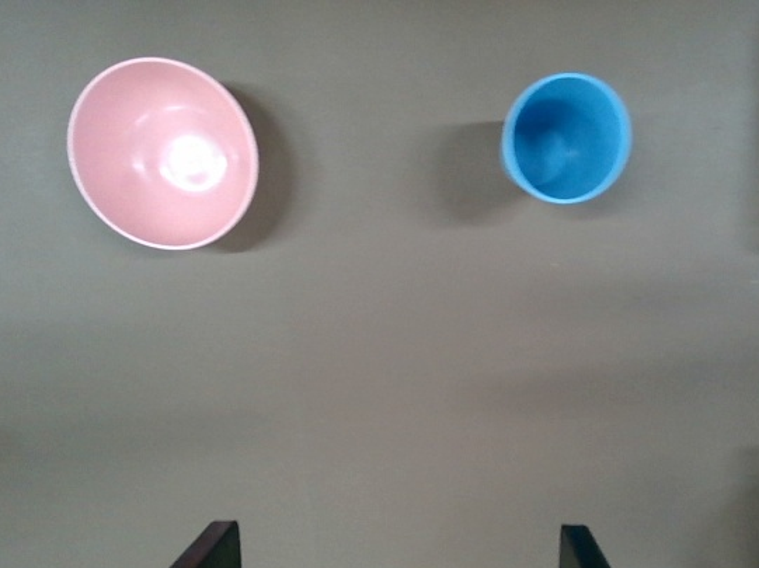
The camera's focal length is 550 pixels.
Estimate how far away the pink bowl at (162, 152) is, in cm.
39.6
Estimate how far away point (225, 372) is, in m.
0.492
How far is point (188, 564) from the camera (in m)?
0.124
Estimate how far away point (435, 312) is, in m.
0.488
